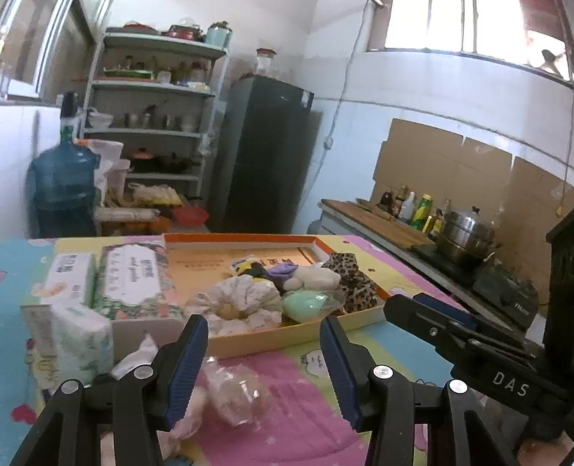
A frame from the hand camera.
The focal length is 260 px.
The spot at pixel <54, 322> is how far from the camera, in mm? About 126 millimeters.
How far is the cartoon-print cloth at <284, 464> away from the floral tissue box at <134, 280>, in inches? Best guess: 8.3 inches.
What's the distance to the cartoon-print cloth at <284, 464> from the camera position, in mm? 144 millimeters.
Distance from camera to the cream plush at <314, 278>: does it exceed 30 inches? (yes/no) No.
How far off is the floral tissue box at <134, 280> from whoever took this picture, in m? It's roughly 0.217 meters from the lens.
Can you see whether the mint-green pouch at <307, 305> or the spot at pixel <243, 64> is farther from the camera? It would be the spot at pixel <243, 64>.
